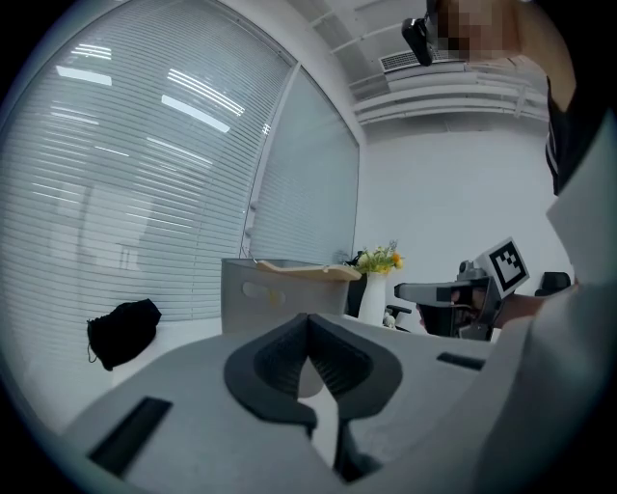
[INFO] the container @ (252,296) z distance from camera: 0.23 m
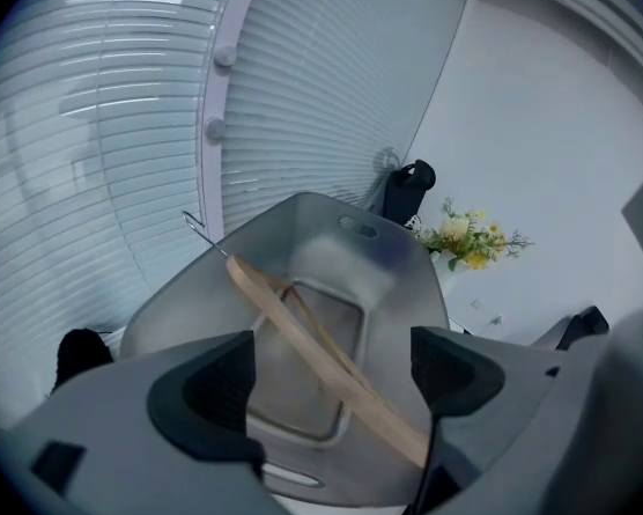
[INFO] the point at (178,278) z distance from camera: 0.13 m
